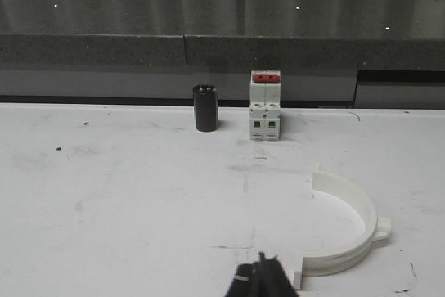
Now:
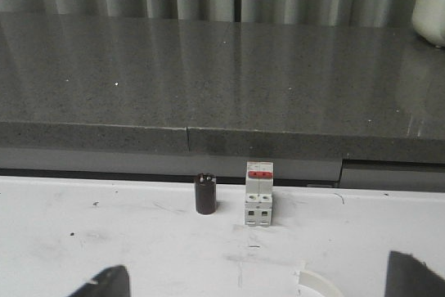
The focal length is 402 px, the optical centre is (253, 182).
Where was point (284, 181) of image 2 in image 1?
[293, 102]
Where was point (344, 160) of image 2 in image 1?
[360, 72]
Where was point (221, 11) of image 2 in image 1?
out of view
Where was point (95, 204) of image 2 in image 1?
[85, 123]
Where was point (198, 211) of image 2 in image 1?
[198, 129]
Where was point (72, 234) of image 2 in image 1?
[58, 149]
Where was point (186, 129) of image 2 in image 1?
[182, 37]
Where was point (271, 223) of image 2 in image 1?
[280, 138]
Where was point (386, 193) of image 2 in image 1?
[406, 111]
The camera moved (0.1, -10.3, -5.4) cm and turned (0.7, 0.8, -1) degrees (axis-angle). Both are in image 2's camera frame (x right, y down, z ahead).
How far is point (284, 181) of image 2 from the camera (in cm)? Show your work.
In image 1: (293, 102)
Lens distortion: small
Corrected for the turn = (293, 102) rotated by (-0.7, -0.8, 1) degrees = (289, 108)
Shift in y = 108 − 181 = -73 px
Pixels from centre = 108 − 182 = -74 px
Depth = (focal length × move down − pixels from centre × move ahead) / shift = (402 × (-10.3) − (-74) × (-5.4)) / (-73) = (-4140.6 − 399.6) / (-73) = -4540.2 / (-73) = 62.2 cm
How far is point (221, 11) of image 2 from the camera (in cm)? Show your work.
In image 1: out of view, so can't triangulate
Depth by eye ≈ 111.2 cm
